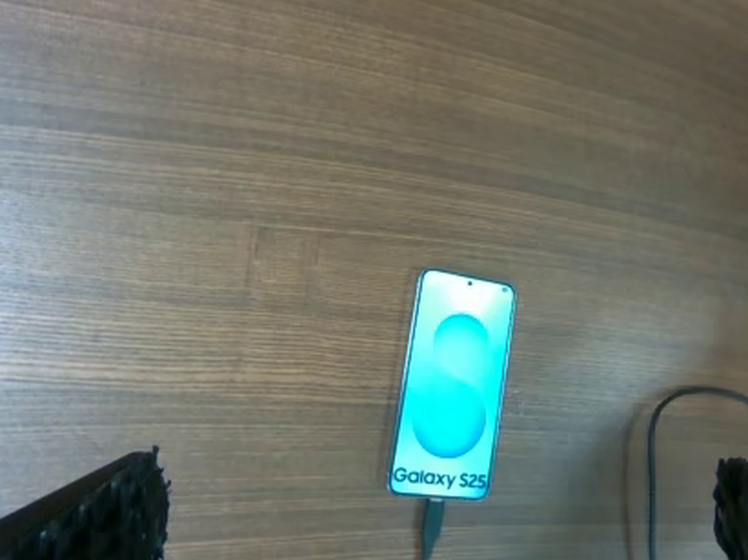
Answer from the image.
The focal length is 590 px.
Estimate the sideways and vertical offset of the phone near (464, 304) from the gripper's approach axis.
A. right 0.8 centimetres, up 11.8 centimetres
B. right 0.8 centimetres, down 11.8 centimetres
B
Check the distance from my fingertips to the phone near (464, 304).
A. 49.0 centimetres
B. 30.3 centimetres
B
